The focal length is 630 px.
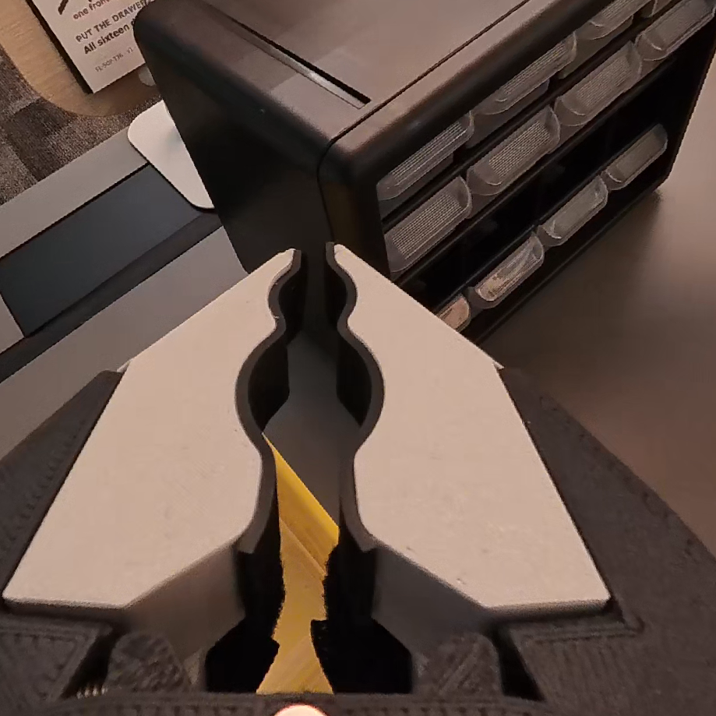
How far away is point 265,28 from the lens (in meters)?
0.25

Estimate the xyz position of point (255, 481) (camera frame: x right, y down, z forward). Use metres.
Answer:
(-0.013, 0.015, 0.079)

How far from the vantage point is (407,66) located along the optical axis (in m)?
0.23

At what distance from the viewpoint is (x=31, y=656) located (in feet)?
0.20

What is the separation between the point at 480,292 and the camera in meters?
0.36

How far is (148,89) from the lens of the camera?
38.8cm

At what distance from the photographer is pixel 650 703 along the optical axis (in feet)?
0.20

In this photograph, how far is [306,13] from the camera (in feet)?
0.82

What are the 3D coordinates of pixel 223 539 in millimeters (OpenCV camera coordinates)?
(-16, 20, 72)

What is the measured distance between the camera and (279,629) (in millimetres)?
340

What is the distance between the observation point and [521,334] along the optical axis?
1.345 feet
